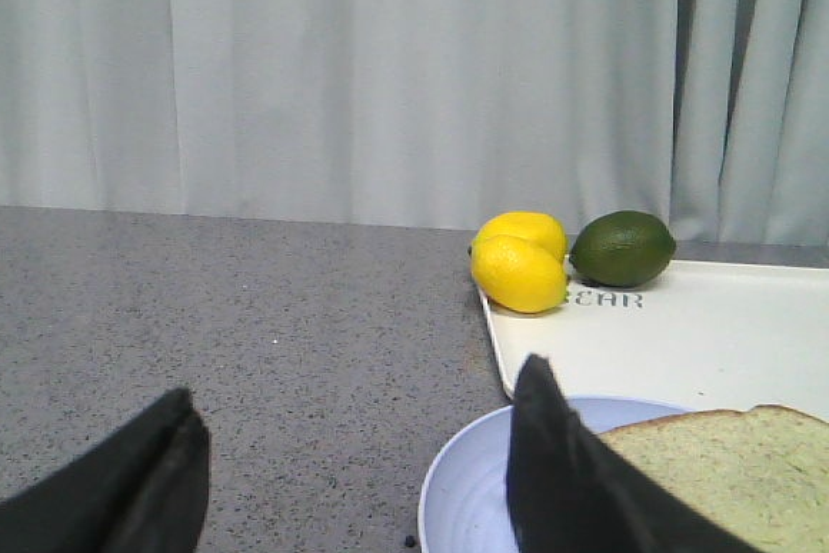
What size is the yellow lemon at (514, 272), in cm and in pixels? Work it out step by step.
True size: about 7.9 cm
Endpoints: (471, 255), (565, 293)
Size in the image = sqrt((565 - 471)^2 + (293 - 255)^2) = 101 px
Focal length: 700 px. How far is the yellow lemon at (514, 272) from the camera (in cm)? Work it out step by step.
Distance = focal length * true size / size in the image = 700 * 7.9 / 101 = 54.8 cm
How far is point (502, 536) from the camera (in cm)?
33.7
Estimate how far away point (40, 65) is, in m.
0.703
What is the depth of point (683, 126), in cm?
71.1
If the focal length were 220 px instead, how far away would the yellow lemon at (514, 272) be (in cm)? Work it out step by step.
Distance = focal length * true size / size in the image = 220 * 7.9 / 101 = 17.2 cm
